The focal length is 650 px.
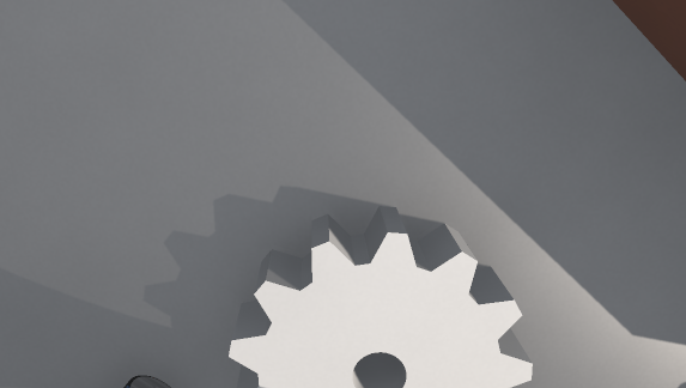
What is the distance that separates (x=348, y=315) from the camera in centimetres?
11.7

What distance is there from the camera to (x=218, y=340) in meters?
0.136

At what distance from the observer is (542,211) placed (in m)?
0.131

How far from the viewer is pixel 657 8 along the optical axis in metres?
0.108

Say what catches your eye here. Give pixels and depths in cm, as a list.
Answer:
- gear (359, 320): 11.8 cm

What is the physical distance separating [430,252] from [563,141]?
3.3cm

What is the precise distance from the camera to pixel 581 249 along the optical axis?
13.4 centimetres

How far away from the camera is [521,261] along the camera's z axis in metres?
0.134

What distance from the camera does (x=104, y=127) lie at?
0.124m

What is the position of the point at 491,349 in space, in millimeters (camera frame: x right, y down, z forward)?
(27, 28, 120)

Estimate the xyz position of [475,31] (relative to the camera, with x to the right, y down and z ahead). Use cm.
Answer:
(2.4, -2.9, 12.2)

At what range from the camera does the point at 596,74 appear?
0.125 meters
